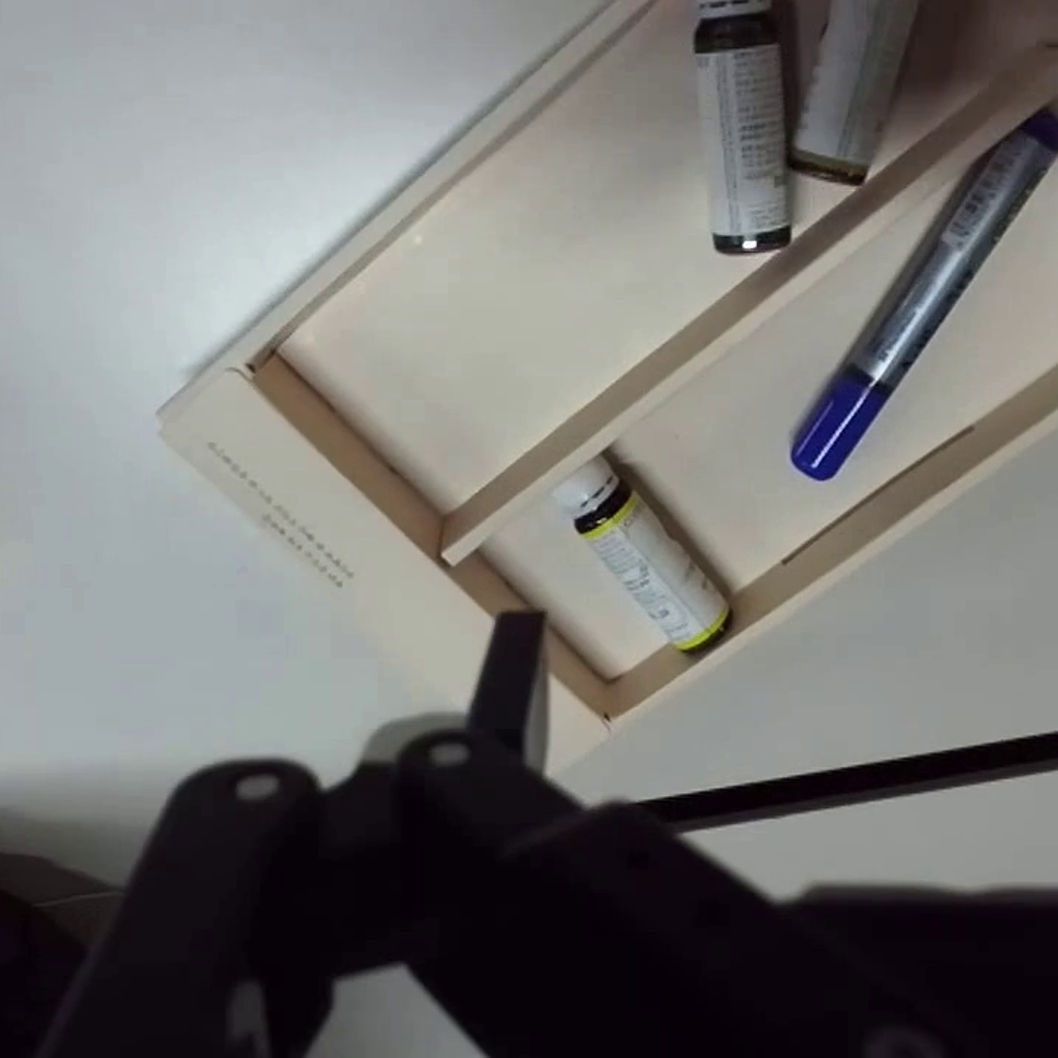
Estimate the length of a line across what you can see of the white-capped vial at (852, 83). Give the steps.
Physical size ≈ 2.3 cm
Edge pixels: (812, 72), (893, 95)
Size in pixels = √((893 - 812)² + (95 - 72)²) = 84 px
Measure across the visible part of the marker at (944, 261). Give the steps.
Physical size ≈ 12.7 cm
Edge pixels: (802, 470), (1048, 112)
Size in pixels = √((1048 - 802)² + (470 - 112)²) = 434 px
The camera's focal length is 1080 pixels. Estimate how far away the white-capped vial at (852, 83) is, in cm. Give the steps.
Depth = focal length · physical size / size in pixels = 1080 · 2.3 / 84 = 29.6 cm
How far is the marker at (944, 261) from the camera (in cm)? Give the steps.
Depth = focal length · physical size / size in pixels = 1080 · 12.7 / 434 = 31.6 cm
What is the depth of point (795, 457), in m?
0.356
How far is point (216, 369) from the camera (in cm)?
32.7
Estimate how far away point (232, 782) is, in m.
0.106
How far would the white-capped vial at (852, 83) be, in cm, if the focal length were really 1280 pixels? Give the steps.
Depth = focal length · physical size / size in pixels = 1280 · 2.3 / 84 = 35.0 cm
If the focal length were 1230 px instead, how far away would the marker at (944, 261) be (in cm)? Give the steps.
Depth = focal length · physical size / size in pixels = 1230 · 12.7 / 434 = 36.0 cm
